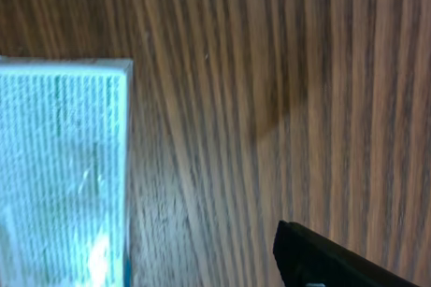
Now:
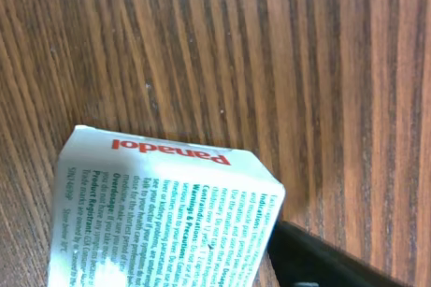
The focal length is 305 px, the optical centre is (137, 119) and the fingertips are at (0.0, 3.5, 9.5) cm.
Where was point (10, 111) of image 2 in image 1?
[40, 53]
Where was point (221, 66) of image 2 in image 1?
[206, 19]
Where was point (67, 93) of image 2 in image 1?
[84, 39]
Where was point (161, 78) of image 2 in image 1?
[158, 27]
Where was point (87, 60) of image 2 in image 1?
[100, 13]
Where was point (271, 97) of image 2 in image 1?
[247, 46]
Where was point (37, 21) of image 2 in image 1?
out of view
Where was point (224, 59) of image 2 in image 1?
[209, 13]
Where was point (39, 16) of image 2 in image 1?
out of view
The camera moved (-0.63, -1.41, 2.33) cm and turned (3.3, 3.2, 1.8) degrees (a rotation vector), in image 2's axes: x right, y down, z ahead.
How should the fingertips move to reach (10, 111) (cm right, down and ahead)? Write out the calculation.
In image 1: (40, 53)
Lens distortion: small
With the camera's turn undone = (40, 53) rotated by (-3.3, -3.2, -1.8) degrees = (20, 73)
Disparity in y = 73 − 111 = -38 px
Pixels from centre = 73 − 119 = -46 px
Depth = (focal length × move down − pixels from centre × move ahead) / disparity = (305 × (-1.41) − (-46) × 2.33) / (-38) = (-430.05 − (-107.18)) / (-38) = -322.87 / (-38) = 8.5 cm
Right of the camera = (x − centre x) × depth / focal length = (10 − 137) × 8.5 / 305 = -3.5 cm
Down from the camera = (y − centre y) × depth / focal length = (111 − 119) × 8.5 / 305 = -0.2 cm
From the fingertips = (right, down, depth) − fingertips = (-3.5, -0.2, 8.5) − (0.0, 3.5, 9.5) = (-3.5, -3.7, -1.0) cm
Between the fingers? no
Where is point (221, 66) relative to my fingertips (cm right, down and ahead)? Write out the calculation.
In image 1: (206, 19)
Lens distortion: small
With the camera's turn undone = (206, 19) rotated by (-3.3, -3.2, -1.8) degrees = (184, 37)
Disparity in x = 184 − 221 = -37 px
Pixels from centre = 184 − 137 = 47 px
Depth = (focal length × move right − pixels from centre × move ahead) / disparity = (305 × (-0.63) − 47 × 2.33) / (-37) = (-192.15 − 109.51) / (-37) = -301.66 / (-37) = 8.2 cm
Right of the camera = (x − centre x) × depth / focal length = (221 − 137) × 8.2 / 305 = 2.3 cm
Down from the camera = (y − centre y) × depth / focal length = (66 − 119) × 8.2 / 305 = -1.4 cm
From the fingertips = (right, down, depth) − fingertips = (2.3, -1.4, 8.2) − (0.0, 3.5, 9.5) = (2.3, -4.9, -1.3) cm
Between the fingers? no
